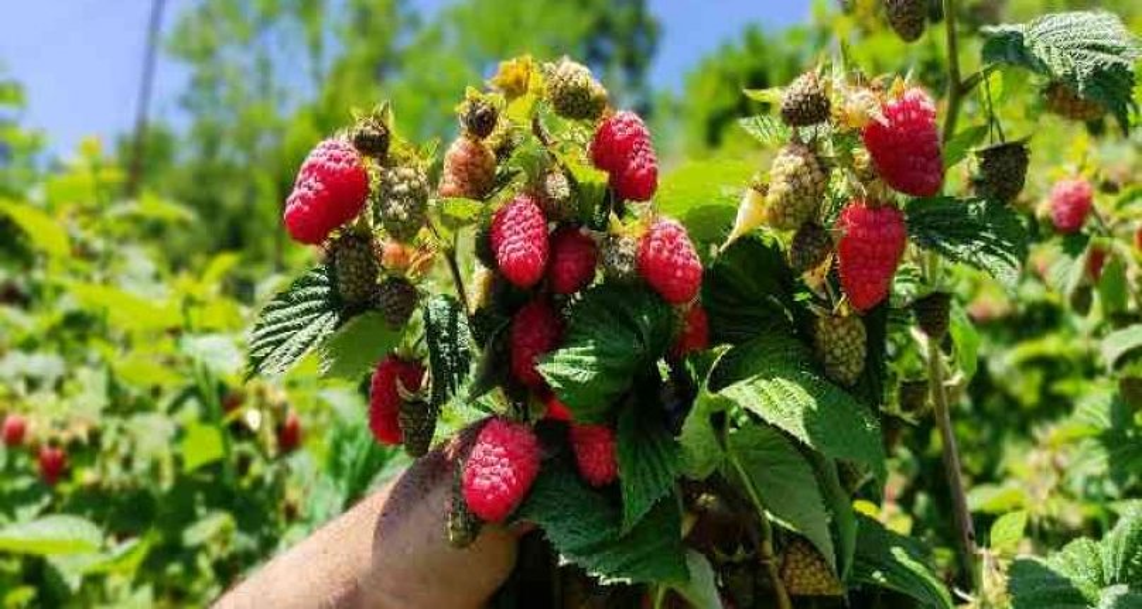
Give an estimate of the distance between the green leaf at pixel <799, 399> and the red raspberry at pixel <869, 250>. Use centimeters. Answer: about 4.4 cm
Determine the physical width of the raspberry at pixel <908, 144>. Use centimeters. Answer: about 1.9 cm
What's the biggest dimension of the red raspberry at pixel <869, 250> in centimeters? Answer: about 2.7 cm
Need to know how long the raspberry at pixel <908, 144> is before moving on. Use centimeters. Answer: about 2.8 cm
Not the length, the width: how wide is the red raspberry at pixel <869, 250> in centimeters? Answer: about 1.8 cm
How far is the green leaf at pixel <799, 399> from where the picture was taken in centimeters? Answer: about 55.6 cm
